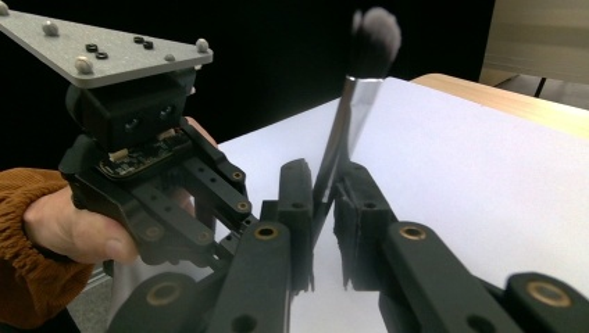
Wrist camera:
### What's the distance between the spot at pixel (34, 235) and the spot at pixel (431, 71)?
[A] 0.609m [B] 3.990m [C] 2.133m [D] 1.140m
D

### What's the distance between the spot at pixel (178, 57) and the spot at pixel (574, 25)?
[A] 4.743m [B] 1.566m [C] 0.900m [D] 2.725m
B

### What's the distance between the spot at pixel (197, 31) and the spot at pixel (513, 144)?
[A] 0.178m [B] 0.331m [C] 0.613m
C

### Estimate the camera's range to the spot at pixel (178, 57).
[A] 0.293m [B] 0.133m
B

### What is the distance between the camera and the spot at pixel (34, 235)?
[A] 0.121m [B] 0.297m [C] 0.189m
C

